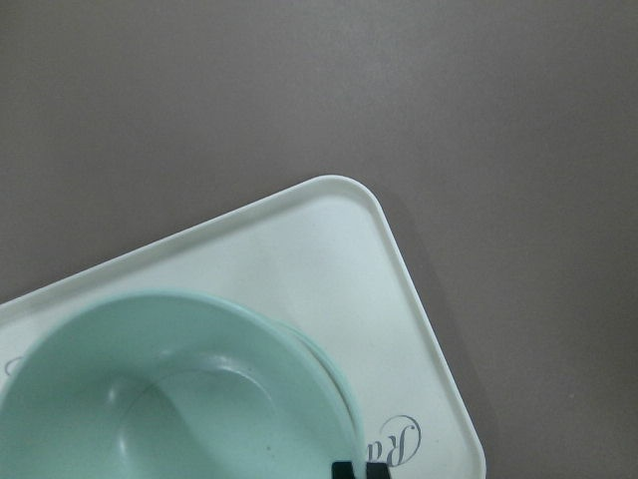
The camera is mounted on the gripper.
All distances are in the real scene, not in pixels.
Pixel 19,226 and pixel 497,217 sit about 330 millimetres from each other.
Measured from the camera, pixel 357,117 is 314 millimetres away.
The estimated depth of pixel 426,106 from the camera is 310 millimetres.
